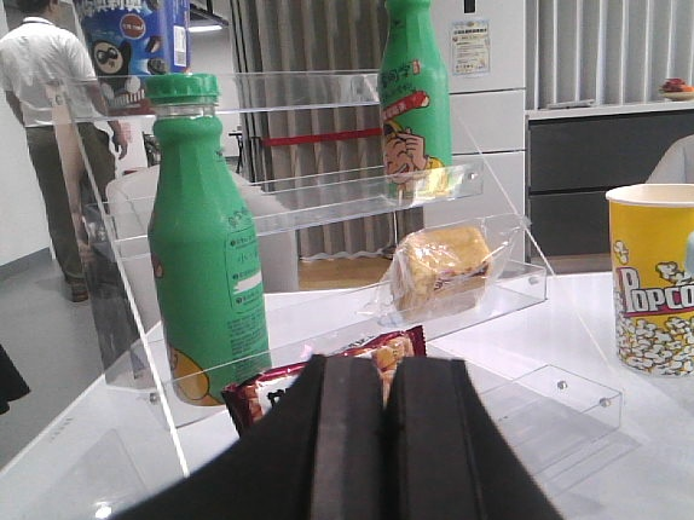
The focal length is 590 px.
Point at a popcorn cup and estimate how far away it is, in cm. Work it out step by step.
Position in the image: (669, 278)
Edge pixels: (670, 375), (674, 184)
Size in pixels = sqrt((674 - 670)^2 + (375 - 184)^2) = 191 px
Physical size ≈ 19.1 cm
Depth = focal length * physical size / size in pixels = 590 * 19.1 / 191 = 59.0 cm
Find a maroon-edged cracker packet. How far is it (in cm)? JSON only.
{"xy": [260, 393], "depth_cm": 34.5}
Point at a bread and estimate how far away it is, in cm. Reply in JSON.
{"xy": [445, 269], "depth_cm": 45.8}
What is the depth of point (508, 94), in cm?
327.2
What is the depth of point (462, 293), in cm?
46.9
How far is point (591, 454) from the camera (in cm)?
46.9
